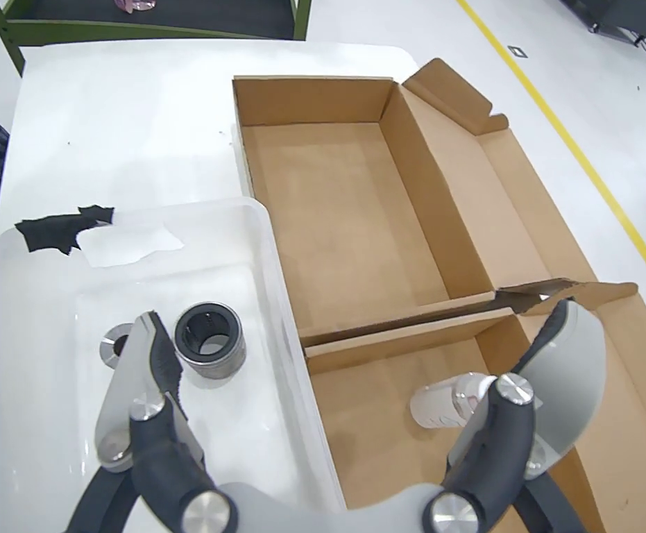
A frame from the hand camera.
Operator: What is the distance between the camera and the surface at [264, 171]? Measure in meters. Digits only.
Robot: 0.423
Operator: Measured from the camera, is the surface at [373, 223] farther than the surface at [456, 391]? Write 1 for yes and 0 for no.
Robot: 1
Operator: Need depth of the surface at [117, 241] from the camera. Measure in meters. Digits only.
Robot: 0.282
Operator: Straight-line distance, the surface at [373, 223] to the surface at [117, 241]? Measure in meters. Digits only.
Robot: 0.265
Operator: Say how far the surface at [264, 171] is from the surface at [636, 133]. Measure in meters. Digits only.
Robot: 2.528
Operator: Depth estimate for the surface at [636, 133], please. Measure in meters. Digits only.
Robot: 1.830
